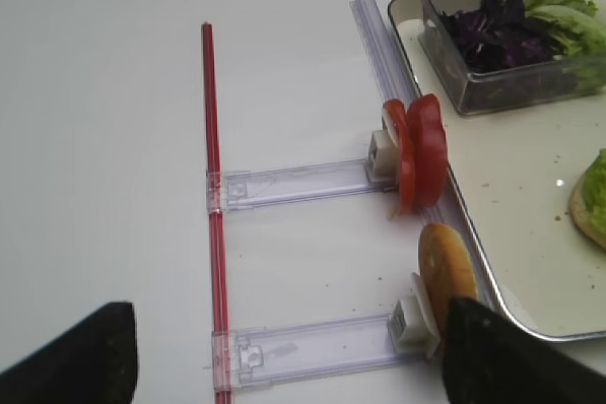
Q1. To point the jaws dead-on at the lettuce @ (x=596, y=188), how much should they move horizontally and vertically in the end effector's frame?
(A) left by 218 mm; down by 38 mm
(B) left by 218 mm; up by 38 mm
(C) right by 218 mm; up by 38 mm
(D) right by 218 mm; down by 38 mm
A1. (D) right by 218 mm; down by 38 mm

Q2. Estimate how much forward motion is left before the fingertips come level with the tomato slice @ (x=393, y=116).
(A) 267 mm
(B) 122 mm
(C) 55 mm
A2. (A) 267 mm

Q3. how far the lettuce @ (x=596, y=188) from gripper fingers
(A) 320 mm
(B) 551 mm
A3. (A) 320 mm

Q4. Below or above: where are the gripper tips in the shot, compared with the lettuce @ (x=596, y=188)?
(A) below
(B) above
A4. (A) below

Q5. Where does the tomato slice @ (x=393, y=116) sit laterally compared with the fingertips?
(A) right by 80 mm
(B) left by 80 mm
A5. (A) right by 80 mm

